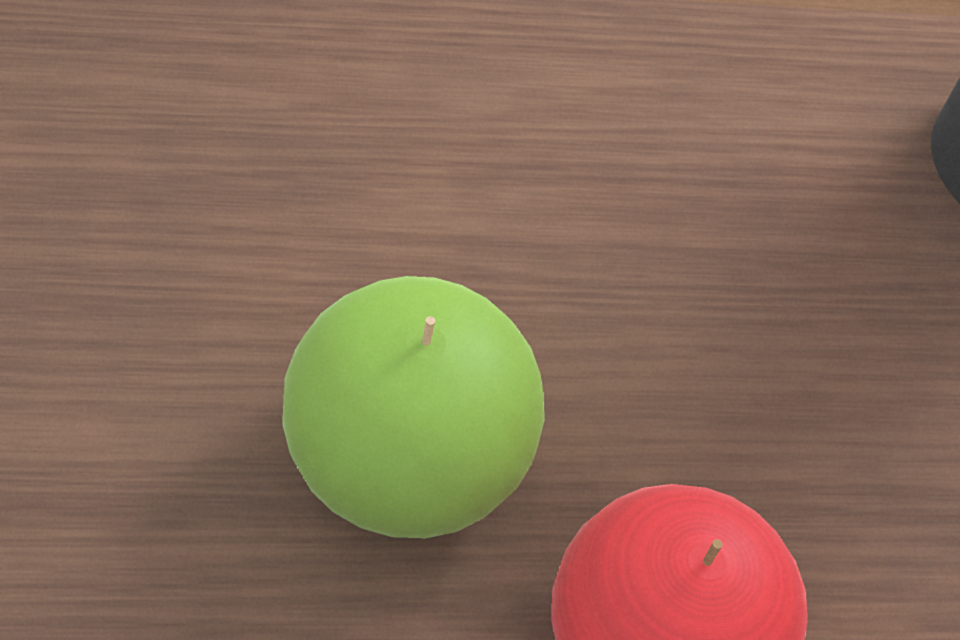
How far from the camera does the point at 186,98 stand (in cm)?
54.4

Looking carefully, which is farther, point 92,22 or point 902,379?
point 92,22

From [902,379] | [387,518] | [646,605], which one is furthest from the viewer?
[902,379]

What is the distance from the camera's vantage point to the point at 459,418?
1.363 ft

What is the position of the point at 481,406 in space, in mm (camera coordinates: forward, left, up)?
(418, 0, -23)

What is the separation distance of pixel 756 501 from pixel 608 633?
10.2 cm

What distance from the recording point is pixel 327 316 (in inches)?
17.17

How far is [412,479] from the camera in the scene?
16.40 inches

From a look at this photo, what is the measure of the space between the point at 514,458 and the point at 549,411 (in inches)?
2.64

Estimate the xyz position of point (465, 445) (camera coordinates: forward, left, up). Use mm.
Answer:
(417, 4, -33)

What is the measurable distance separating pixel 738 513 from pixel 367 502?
9.8 centimetres

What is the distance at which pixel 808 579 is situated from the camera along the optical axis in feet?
1.553

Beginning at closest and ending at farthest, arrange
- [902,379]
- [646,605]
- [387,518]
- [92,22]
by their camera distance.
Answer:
[646,605]
[387,518]
[902,379]
[92,22]

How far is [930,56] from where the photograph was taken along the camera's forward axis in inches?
23.76

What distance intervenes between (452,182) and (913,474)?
0.583ft

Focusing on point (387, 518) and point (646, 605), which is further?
point (387, 518)

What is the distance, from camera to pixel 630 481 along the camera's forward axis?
48.4 centimetres

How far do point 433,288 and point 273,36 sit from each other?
169mm

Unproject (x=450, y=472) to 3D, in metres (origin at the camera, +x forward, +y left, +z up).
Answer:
(0.418, 0.008, -0.040)

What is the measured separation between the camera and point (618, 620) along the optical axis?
400mm

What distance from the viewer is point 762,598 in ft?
1.317

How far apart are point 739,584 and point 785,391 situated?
12.2 centimetres
